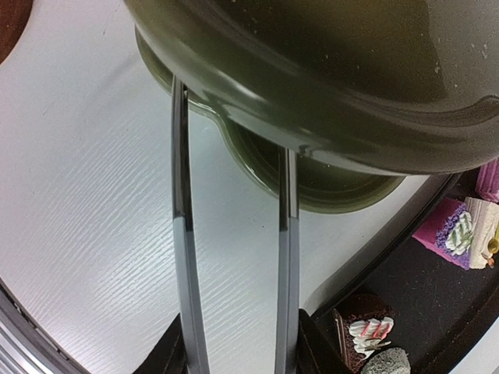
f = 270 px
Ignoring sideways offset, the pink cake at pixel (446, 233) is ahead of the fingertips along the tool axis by 0.074 metres.
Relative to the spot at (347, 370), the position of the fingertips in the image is higher.
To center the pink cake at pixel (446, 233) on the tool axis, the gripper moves 0.163 metres right and 0.021 metres down.
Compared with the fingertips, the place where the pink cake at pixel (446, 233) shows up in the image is higher.
